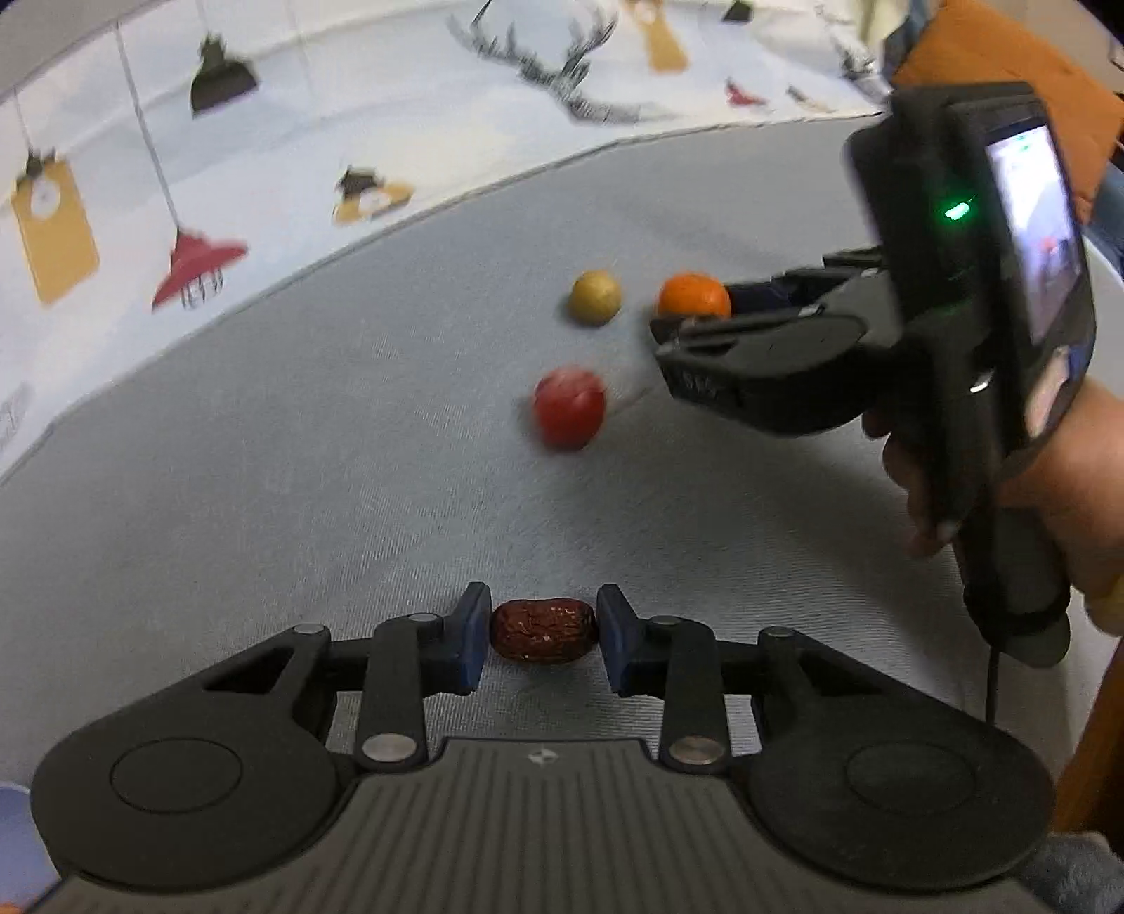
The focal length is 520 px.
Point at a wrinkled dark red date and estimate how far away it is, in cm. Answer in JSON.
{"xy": [543, 631], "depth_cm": 13.7}
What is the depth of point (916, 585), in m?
0.16
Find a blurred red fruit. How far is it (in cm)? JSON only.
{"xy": [570, 408], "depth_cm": 20.0}
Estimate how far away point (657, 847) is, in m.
0.04
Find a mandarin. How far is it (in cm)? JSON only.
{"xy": [693, 292], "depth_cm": 22.6}
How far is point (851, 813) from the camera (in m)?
0.04
